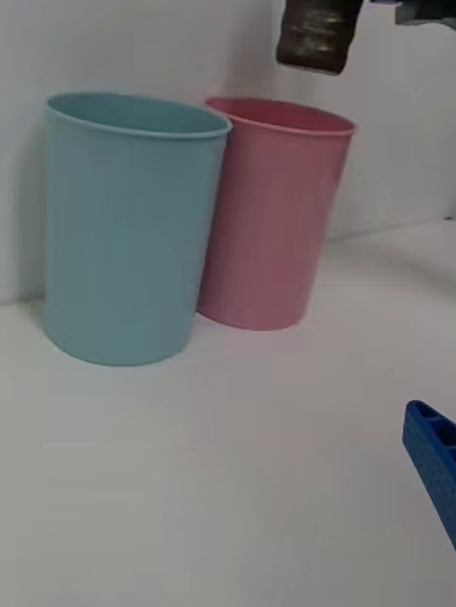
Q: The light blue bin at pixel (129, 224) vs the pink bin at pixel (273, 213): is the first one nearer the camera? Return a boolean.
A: True
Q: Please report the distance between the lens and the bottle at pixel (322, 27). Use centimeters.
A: Roughly 45.4cm.
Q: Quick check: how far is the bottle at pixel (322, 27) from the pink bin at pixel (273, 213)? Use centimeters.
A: Roughly 16.4cm.
